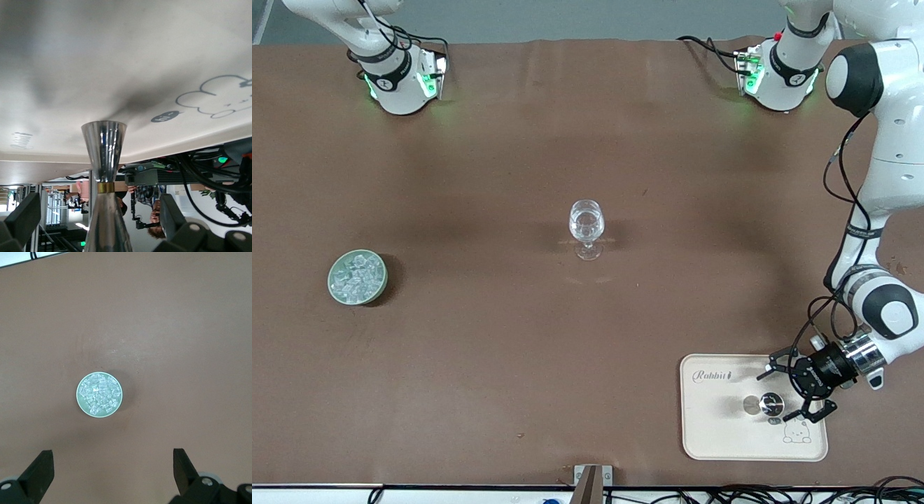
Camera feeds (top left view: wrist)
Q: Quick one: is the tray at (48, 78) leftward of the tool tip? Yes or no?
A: yes
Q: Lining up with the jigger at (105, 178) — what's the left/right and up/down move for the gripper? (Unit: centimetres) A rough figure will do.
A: right by 0 cm, up by 2 cm
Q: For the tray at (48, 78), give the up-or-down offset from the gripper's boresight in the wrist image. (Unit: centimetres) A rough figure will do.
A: up by 9 cm
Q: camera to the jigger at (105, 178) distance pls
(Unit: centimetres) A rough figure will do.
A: roughly 17 cm
